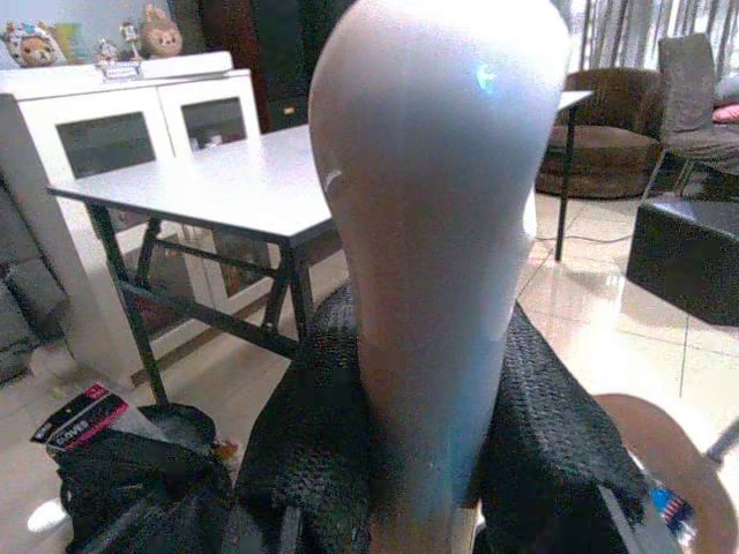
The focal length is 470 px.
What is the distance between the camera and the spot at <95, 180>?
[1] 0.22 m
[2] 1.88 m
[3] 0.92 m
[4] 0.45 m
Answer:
3
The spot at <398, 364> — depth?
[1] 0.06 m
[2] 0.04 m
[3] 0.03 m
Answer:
1
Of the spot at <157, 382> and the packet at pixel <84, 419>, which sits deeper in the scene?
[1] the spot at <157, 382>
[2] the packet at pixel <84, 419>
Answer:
1
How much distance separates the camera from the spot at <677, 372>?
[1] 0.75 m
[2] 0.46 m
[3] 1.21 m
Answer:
3
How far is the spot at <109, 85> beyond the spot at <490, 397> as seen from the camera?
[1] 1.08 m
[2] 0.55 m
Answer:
1
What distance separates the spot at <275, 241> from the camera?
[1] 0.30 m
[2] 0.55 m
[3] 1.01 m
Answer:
2
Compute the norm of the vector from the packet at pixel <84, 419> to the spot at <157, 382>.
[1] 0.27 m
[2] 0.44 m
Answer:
1
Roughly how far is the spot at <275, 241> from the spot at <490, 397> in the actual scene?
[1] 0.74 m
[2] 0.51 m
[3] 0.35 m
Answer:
2
